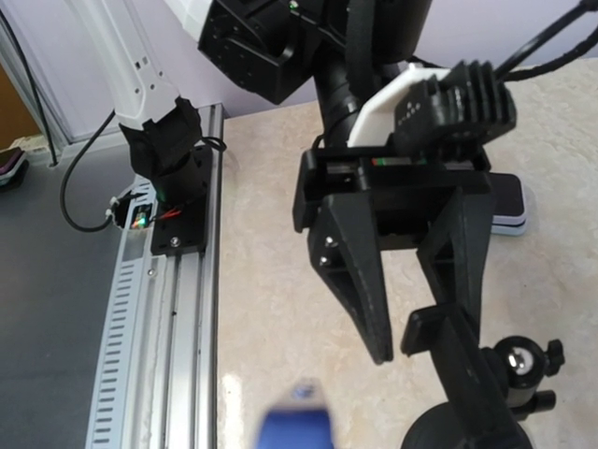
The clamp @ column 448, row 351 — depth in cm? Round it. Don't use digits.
twenty centimetres
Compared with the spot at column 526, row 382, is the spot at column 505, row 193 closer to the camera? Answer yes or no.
no
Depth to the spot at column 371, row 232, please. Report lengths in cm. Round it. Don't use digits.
twenty-two centimetres
